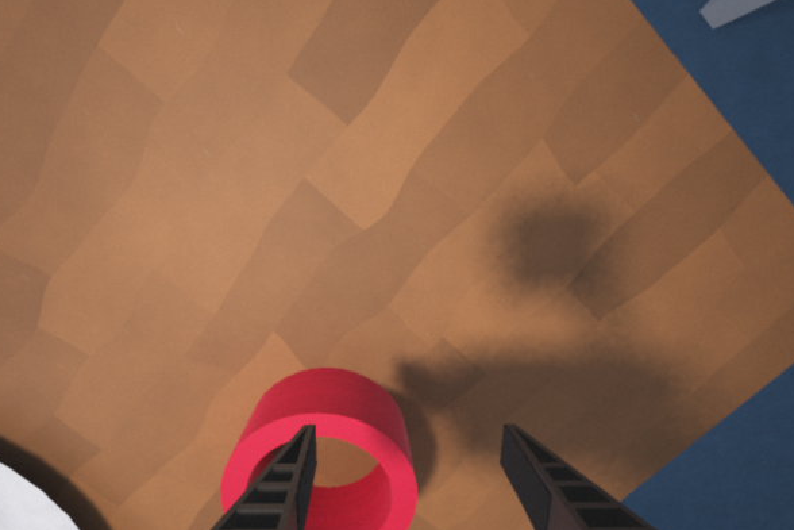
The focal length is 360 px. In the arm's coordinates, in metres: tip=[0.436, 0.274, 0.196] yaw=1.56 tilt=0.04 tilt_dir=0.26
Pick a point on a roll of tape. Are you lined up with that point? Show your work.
Roll of tape: at (342, 510)
Spot straight below the gripper: (388, 336)
Gap right in the image ≈ -0.029 m
Gap up in the image ≈ -0.108 m
Image right, in the arm's axes = (cos(yaw), sin(yaw)) = (cos(1.56), sin(1.56)) = (0.011, 1.000)
Image up, in the arm's axes = (-sin(yaw), cos(yaw)) = (-1.000, 0.011)
Move = gap right × image right + gap up × image up = -0.029 × (0.011, 1.000) + (-0.108) × (-1.000, 0.011) = (0.108, -0.030) m
Target = tip + move = (0.436, 0.274) + (0.108, -0.030) = (0.544, 0.244) m
Length of the move = √(0.108² + (-0.030)²) = 0.112 m
Lined up (within 0.02 m)? 0.112 ≥ 0.02, so no
